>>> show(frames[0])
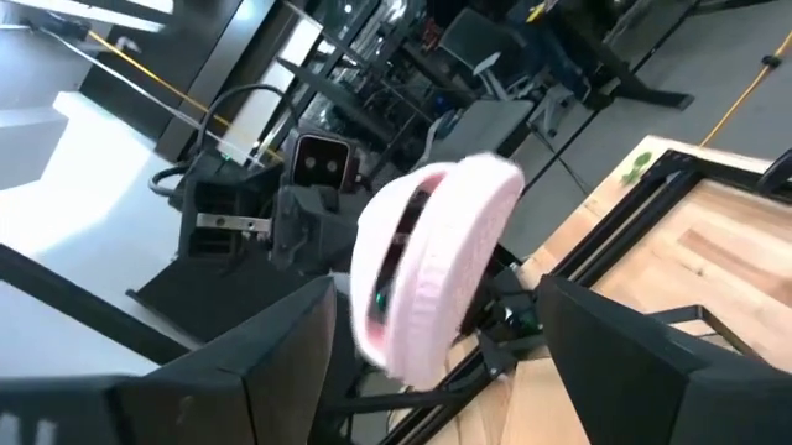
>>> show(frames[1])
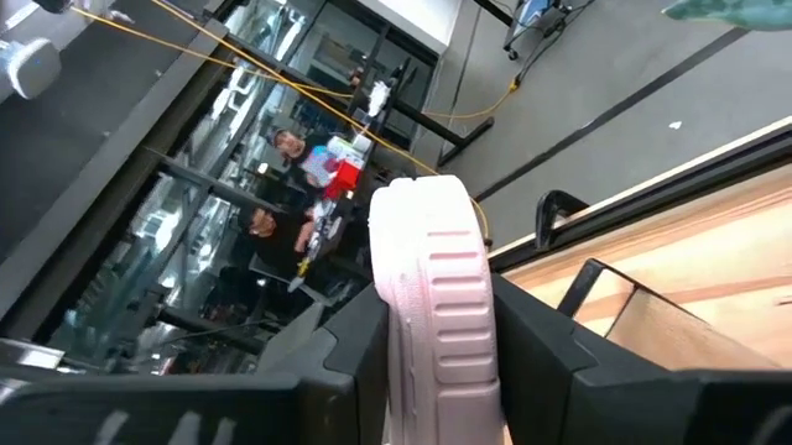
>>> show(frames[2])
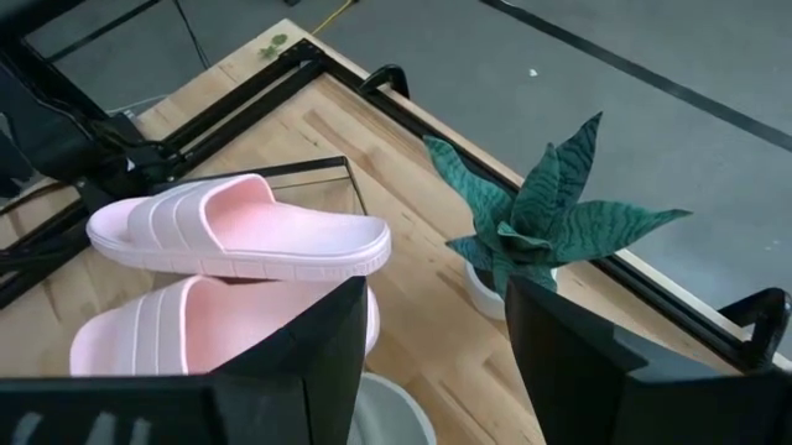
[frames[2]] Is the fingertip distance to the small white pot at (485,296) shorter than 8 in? No.
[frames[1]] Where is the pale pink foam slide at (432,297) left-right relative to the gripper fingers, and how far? Left by 0.2 in.
